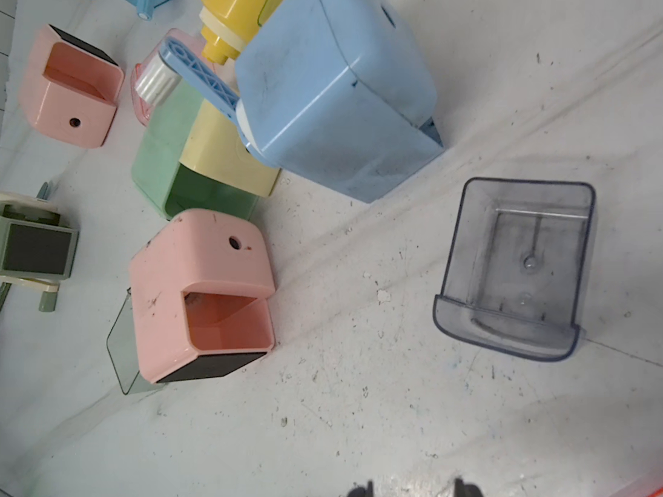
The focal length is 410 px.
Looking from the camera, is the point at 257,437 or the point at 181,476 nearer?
the point at 257,437

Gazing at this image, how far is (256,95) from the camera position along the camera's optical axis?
17.3cm

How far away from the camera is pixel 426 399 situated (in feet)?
0.613

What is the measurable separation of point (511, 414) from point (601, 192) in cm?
9.5

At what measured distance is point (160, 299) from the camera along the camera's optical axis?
24.1 cm

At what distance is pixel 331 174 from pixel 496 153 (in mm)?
77

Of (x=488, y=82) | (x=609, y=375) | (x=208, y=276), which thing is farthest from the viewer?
(x=208, y=276)

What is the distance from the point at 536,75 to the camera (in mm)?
174

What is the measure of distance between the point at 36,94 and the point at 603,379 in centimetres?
47.9

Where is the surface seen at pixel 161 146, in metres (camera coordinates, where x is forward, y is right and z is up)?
(0.264, -0.094, 0.054)

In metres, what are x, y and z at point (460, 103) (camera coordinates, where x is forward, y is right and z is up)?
(0.198, 0.065, 0.067)

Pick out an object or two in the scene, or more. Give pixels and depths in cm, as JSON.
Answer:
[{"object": "grey tray", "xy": [519, 269], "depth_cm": 16.6}]

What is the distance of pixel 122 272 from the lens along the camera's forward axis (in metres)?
0.394

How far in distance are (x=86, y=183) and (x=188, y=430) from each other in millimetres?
275

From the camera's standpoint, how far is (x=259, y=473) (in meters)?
0.252

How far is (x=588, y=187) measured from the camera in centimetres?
12.8

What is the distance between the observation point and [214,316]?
0.246 m

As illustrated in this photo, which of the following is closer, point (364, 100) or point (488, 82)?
point (364, 100)
